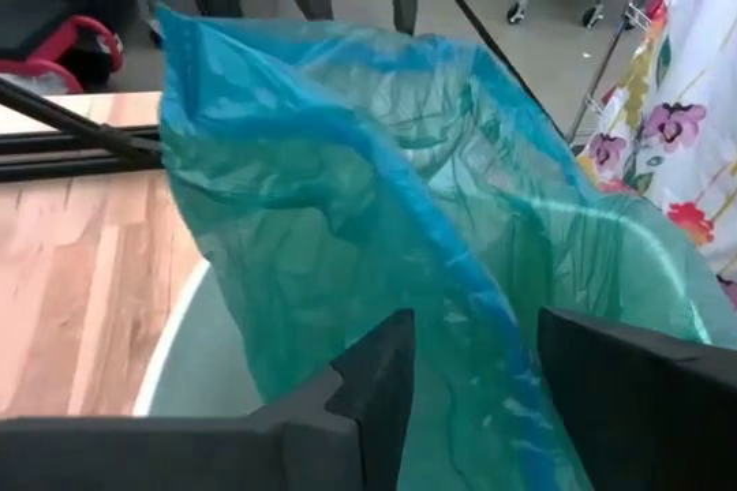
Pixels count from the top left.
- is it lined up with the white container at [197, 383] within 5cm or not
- No
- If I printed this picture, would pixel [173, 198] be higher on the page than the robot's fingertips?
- Yes
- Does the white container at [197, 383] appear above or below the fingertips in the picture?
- Below
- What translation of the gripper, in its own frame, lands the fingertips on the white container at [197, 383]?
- 10.6cm left, 5.7cm down, 4.9cm forward
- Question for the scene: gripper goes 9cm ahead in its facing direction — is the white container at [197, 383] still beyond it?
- No
